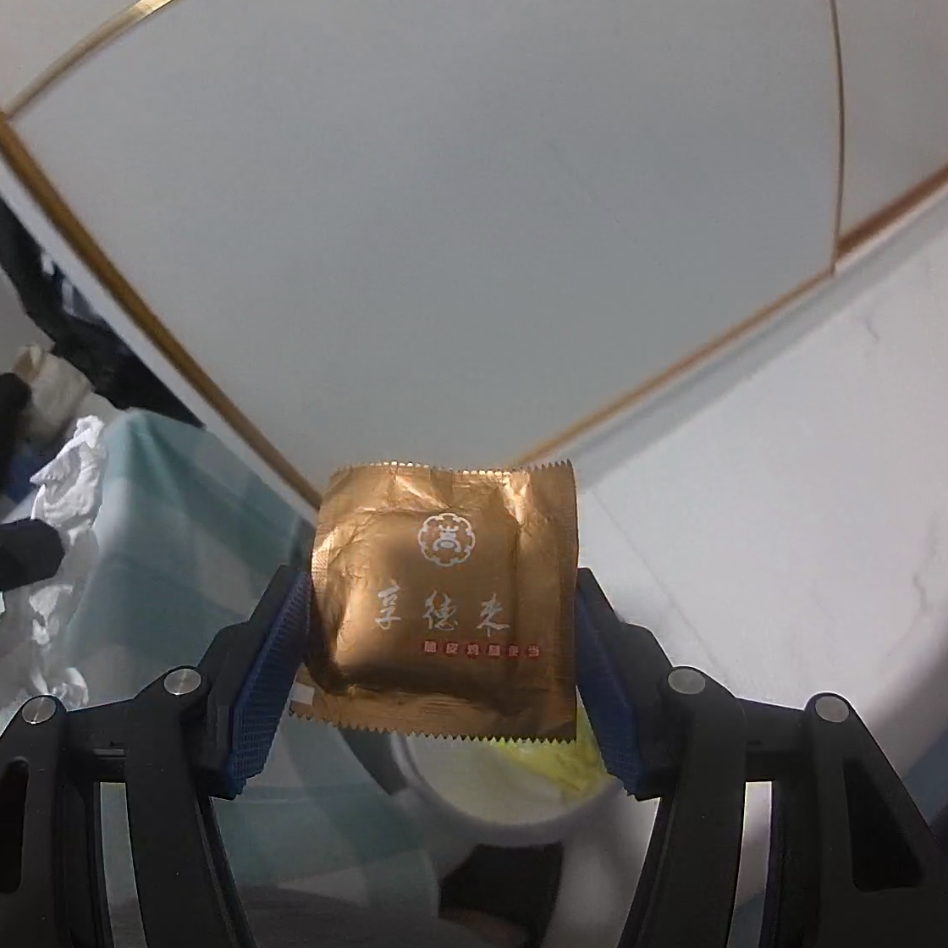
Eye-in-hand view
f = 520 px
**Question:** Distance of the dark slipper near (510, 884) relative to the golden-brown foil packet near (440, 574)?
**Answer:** A string stretched from the golden-brown foil packet near (440, 574) to the dark slipper near (510, 884) would measure 48.4 cm.

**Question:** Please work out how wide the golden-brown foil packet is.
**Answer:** The physical width of the golden-brown foil packet comes out to 5.9 cm.

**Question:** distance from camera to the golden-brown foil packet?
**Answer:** The golden-brown foil packet has a depth from the camera of 11.3 cm.

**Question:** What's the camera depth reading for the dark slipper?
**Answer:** The dark slipper is at a depth of 37.1 cm.

